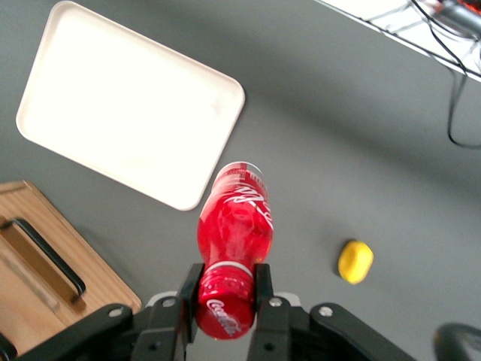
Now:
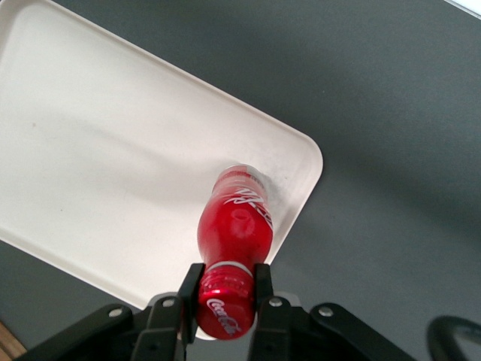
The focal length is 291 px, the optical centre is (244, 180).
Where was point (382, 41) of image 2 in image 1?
[274, 23]
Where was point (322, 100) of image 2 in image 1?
[242, 59]
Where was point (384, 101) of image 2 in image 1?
[278, 58]
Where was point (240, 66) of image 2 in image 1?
[192, 41]
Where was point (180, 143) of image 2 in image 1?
[159, 88]
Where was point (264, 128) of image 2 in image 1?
[208, 77]
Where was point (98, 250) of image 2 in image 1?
[113, 157]
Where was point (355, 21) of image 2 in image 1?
[257, 11]
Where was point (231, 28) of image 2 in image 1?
[186, 19]
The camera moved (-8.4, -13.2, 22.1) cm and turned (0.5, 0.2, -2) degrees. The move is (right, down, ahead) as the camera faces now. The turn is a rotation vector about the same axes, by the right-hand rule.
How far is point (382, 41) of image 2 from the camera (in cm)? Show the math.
Match in image 1: (274, 23)
Lens distortion: small
Corrected for the turn = (274, 23) rotated by (-0.5, -0.2, 2) degrees = (278, 27)
Shift in x = 278 - 382 = -104 px
Pixels from centre = 278 - 244 = 34 px
Depth = (focal length * move right - pixels from centre * move ahead) / shift = (291 * (-8.4) - 34 * 22.1) / (-104) = (-2444.4 - 751.4) / (-104) = -3195.8 / (-104) = 30.7 cm
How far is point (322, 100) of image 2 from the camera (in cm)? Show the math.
Match in image 1: (242, 59)
Lens distortion: small
Corrected for the turn = (242, 59) rotated by (-0.5, -0.2, 2) degrees = (245, 62)
Shift in x = 245 - 322 = -77 px
Pixels from centre = 245 - 244 = 1 px
Depth = (focal length * move right - pixels from centre * move ahead) / shift = (291 * (-8.4) - 1 * 22.1) / (-77) = (-2444.4 - 22.1) / (-77) = -2466.5 / (-77) = 32.0 cm
